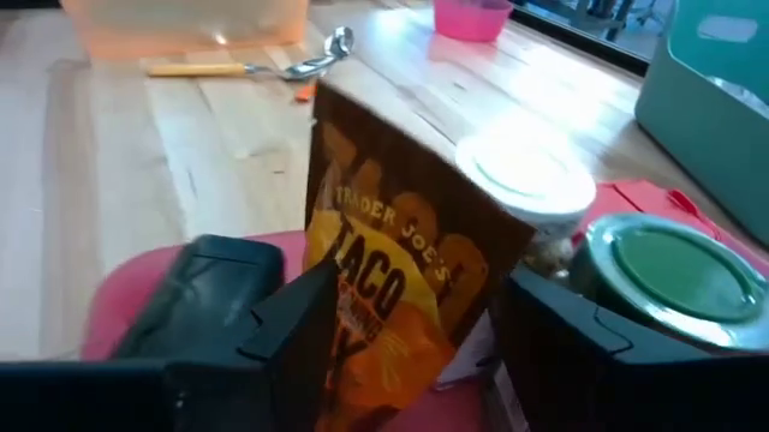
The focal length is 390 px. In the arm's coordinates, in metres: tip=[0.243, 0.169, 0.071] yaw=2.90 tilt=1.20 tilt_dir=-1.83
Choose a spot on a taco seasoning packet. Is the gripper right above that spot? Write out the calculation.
Taco seasoning packet: at (385, 288)
Where the gripper would land: (421, 280)
Gap right in the picture ≈ -0.011 m
Gap up in the picture ≈ -0.009 m
Picture right, in the arm's axes = (cos(yaw), sin(yaw)) = (cos(2.90), sin(2.90)) = (-0.971, 0.239)
Picture up, in the arm's axes = (-sin(yaw), cos(yaw)) = (-0.239, -0.971)
Move = gap right × picture right + gap up × picture up = -0.011 × (-0.971, 0.239) + (-0.009) × (-0.239, -0.971) = (0.013, 0.006) m
New position = tip + move = (0.243, 0.169) + (0.013, 0.006) = (0.256, 0.175) m
Length of the move = √(0.013² + 0.006²) = 0.014 m
Lined up (within 0.02 m)? 0.014 < 0.02, so yes
